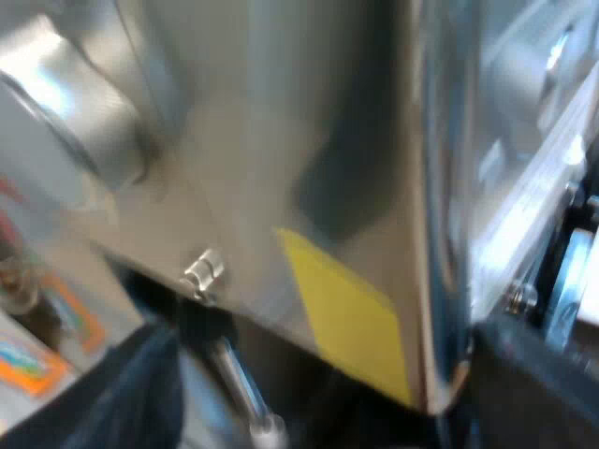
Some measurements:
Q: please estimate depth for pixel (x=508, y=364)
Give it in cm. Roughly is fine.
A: 10 centimeters
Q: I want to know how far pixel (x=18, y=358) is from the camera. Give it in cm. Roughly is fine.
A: 36 centimeters
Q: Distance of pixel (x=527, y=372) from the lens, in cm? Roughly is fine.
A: 9 centimeters
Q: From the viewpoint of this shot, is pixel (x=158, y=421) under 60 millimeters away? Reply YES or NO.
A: NO
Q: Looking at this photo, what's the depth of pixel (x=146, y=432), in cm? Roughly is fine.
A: 10 centimeters
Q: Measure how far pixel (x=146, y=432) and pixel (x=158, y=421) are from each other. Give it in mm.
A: 6 millimeters
